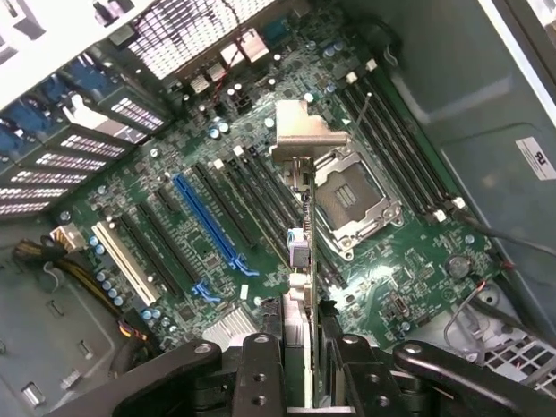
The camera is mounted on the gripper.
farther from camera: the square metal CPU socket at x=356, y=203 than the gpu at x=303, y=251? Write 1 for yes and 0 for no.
1

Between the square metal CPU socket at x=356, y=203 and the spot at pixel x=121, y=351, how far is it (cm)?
~22.6cm

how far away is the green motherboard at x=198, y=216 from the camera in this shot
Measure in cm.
31.1cm.

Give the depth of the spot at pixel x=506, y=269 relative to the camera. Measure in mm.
Roughly 324mm from the viewpoint.

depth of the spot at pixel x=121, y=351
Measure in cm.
I'd say 26.3cm.

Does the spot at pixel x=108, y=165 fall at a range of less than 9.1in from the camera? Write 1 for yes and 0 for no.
0

